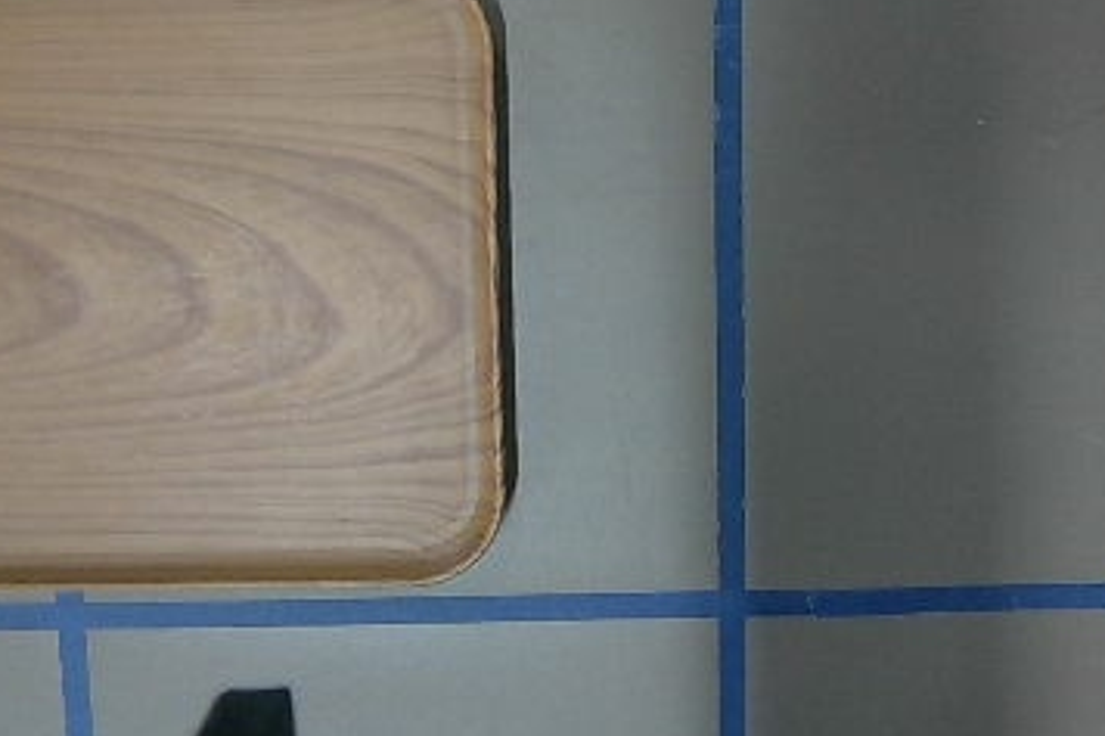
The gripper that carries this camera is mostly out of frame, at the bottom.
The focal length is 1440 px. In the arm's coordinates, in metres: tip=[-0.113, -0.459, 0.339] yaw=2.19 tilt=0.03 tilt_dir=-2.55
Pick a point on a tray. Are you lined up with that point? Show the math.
Tray: at (41, 274)
Where the gripper would land: (656, 282)
Offset right in the image ≈ -0.217 m
Offset up in the image ≈ 0.007 m
Image right, in the arm's axes = (cos(yaw), sin(yaw)) = (cos(2.19), sin(2.19)) = (-0.580, 0.814)
Image up, in the arm's axes = (-sin(yaw), cos(yaw)) = (-0.814, -0.580)
Move = offset right × image right + offset up × image up = -0.217 × (-0.580, 0.814) + 0.007 × (-0.814, -0.580) = (0.120, -0.181) m
Goal = tip + move = (-0.113, -0.459) + (0.120, -0.181) = (0.007, -0.640) m
Distance to move = √(0.120² + (-0.181)²) = 0.217 m
Lined up (within 0.02 m)? 0.217 ≥ 0.02, so no
